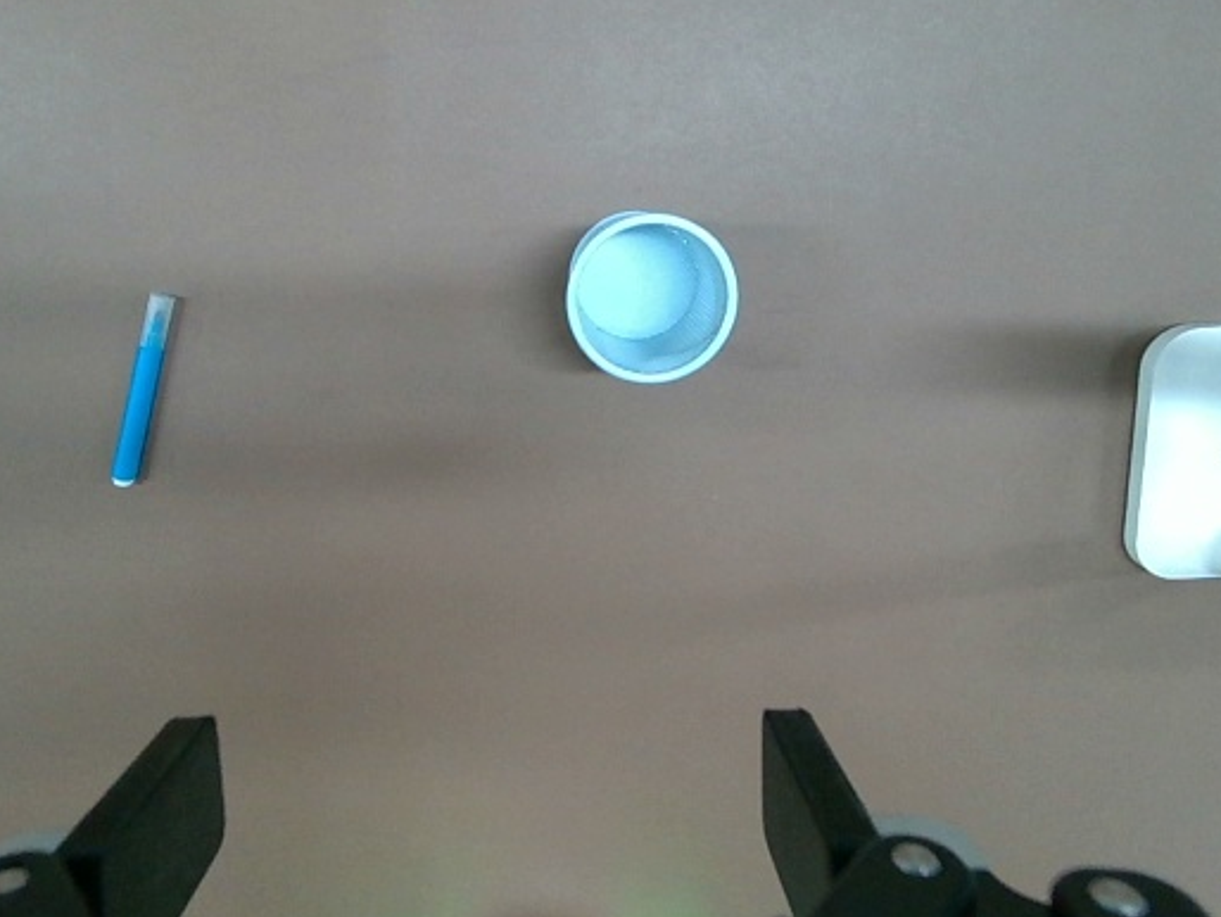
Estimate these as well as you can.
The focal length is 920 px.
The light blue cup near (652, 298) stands 82 mm high.
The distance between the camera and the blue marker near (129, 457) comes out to 597 mm.
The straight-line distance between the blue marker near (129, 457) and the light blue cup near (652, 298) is 353 mm.
